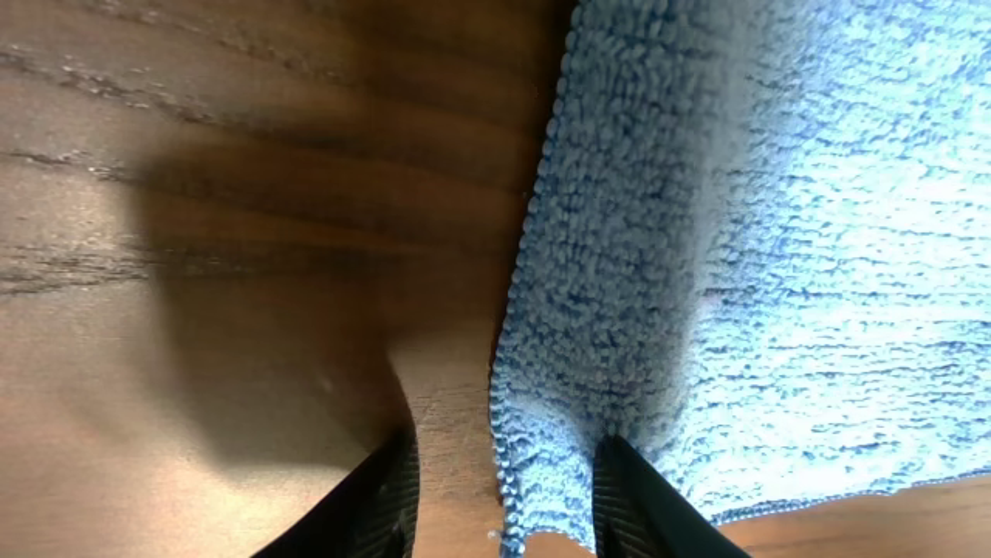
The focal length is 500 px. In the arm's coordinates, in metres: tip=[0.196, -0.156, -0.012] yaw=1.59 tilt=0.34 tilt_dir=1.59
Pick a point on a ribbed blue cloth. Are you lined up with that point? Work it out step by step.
Ribbed blue cloth: at (748, 324)
Spot straight below the gripper: (491, 452)
Offset right in the image ~ 0.055 m
Offset up in the image ~ 0.019 m
Image right, in the arm's axes = (cos(yaw), sin(yaw)) = (cos(1.59), sin(1.59)) = (-0.019, 1.000)
Image up, in the arm's axes = (-sin(yaw), cos(yaw)) = (-1.000, -0.019)
Move = offset right * image right + offset up * image up = 0.055 * (-0.019, 1.000) + 0.019 * (-1.000, -0.019) = (-0.020, 0.055) m
New position = tip + move = (0.196, -0.156) + (-0.020, 0.055) = (0.176, -0.101) m
Length of the move = sqrt((-0.020)**2 + 0.055**2) = 0.059 m
Lined up (within 0.02 m)? 0.059 >= 0.02, so no
